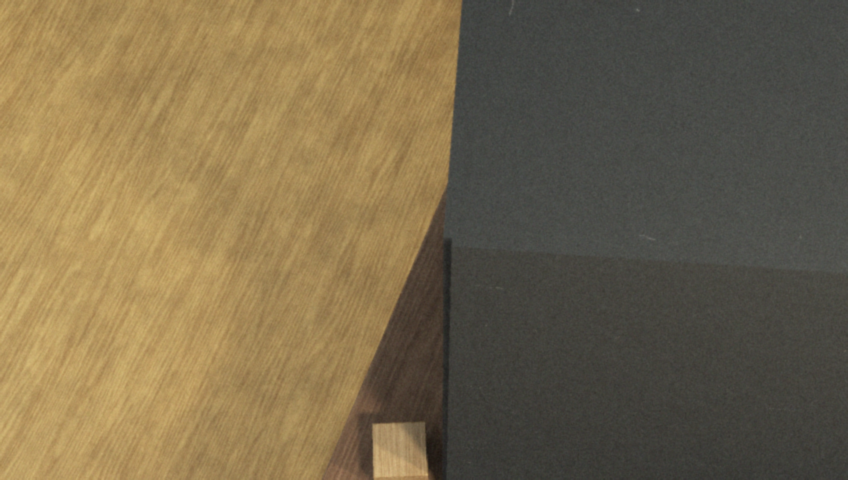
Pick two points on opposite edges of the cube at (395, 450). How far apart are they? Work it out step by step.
Physical size ≈ 4.8 cm
Edges: (373, 451), (426, 450)
Size in the image = sqrt((426 - 373)^2 + (451 - 450)^2) = 53 px
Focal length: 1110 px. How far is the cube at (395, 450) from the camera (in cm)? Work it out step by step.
Depth = focal length * physical size / size in the image = 1110 * 4.8 / 53 = 100.5 cm
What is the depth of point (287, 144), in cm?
191.8
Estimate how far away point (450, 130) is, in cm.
192.4
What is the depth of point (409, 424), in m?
1.009
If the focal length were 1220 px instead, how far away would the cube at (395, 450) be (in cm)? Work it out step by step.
Depth = focal length * physical size / size in the image = 1220 * 4.8 / 53 = 110.5 cm
